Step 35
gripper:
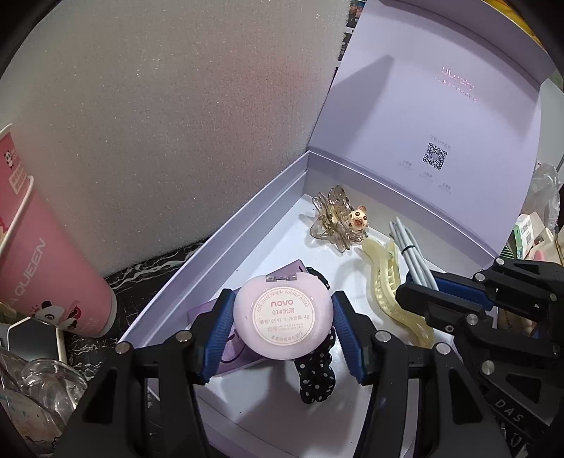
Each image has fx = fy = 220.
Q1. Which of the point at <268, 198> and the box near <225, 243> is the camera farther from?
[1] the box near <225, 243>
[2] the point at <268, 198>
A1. 2

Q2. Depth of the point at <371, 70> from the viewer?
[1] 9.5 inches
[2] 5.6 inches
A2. 2

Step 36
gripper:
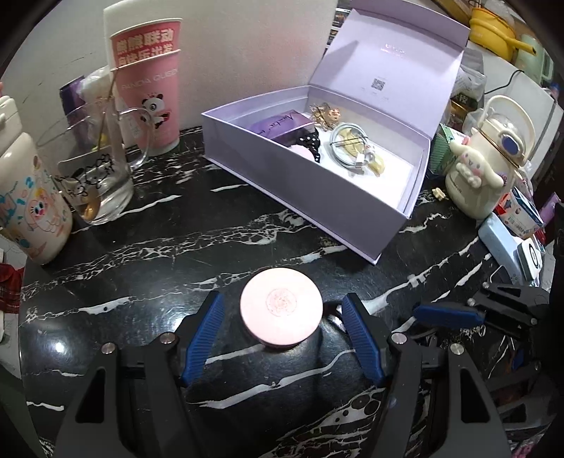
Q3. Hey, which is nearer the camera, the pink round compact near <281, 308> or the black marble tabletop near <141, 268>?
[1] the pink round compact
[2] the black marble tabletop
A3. 1

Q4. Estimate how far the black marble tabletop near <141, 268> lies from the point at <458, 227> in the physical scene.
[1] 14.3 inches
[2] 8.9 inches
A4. 1

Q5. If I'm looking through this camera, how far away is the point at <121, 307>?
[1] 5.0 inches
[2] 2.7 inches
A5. 1

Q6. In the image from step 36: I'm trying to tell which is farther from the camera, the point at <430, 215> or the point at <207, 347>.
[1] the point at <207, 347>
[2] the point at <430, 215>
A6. 2

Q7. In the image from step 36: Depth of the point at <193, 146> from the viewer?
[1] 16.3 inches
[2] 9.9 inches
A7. 2

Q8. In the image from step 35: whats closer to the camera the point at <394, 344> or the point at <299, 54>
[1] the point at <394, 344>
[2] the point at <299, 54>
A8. 1

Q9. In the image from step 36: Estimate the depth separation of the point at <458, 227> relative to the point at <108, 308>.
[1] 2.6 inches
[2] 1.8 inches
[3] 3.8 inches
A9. 3

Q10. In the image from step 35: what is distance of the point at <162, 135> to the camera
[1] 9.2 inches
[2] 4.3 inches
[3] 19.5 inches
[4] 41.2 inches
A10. 2

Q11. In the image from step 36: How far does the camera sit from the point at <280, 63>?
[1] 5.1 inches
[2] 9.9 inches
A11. 2

